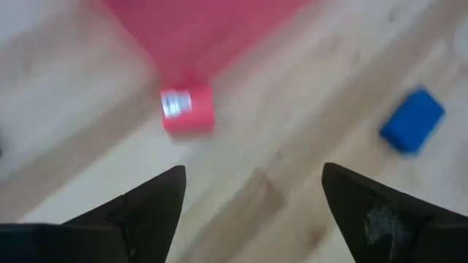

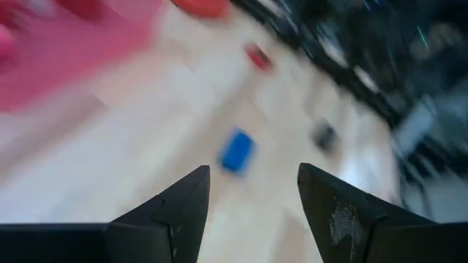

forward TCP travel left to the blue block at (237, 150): 209 mm.
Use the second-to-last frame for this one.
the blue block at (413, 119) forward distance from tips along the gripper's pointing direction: 118 mm.
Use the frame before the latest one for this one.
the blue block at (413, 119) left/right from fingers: Right: 159 mm.
